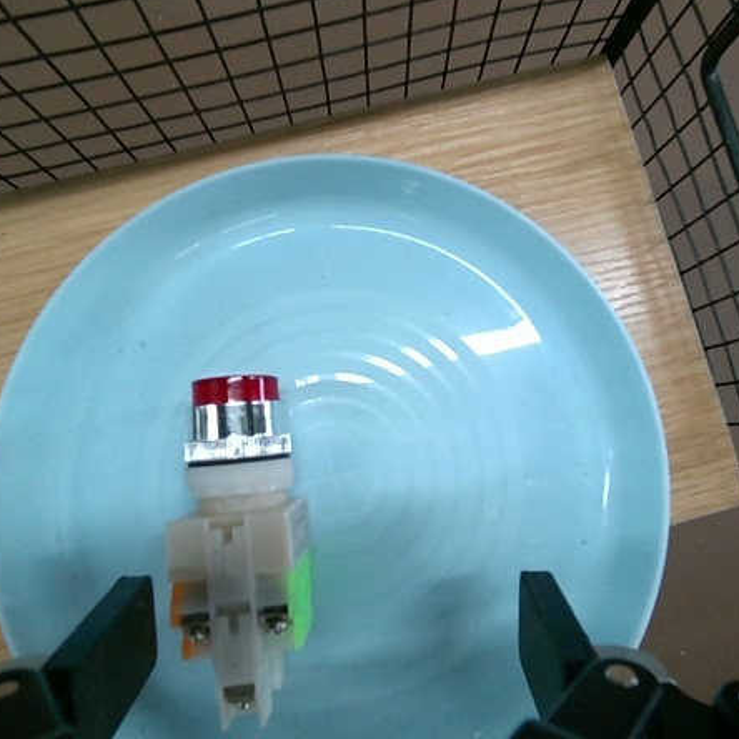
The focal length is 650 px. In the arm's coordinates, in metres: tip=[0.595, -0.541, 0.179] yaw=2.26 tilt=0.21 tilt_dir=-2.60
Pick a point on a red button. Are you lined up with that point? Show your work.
Red button: pixel (242, 525)
Spot straight below the gripper: (342, 567)
Offset right in the image: about -0.023 m
Offset up in the image: about 0.019 m
Image right, in the arm's axes = (cos(yaw), sin(yaw)) = (cos(2.26), sin(2.26)) = (-0.636, 0.772)
Image up, in the arm's axes = (-sin(yaw), cos(yaw)) = (-0.772, -0.636)
Move = offset right * image right + offset up * image up = -0.023 * (-0.636, 0.772) + 0.019 * (-0.772, -0.636) = (0.000, -0.030) m
Goal = tip + move = (0.595, -0.541) + (0.000, -0.030) = (0.595, -0.571) m
Length of the move = sqrt(0.000^2 + (-0.030)^2) = 0.030 m
Lined up (within 0.02 m)? 0.030 >= 0.02, so no
